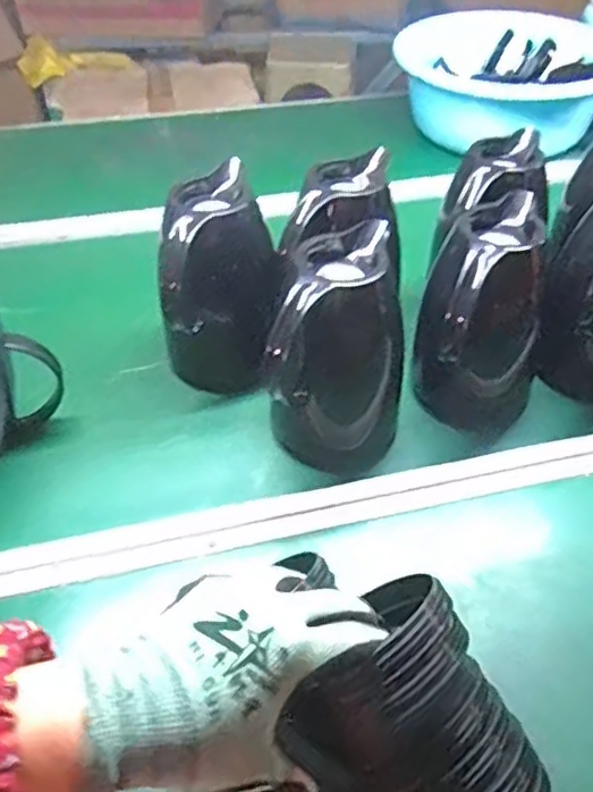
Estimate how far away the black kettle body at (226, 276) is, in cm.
71.8
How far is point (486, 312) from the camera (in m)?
0.629
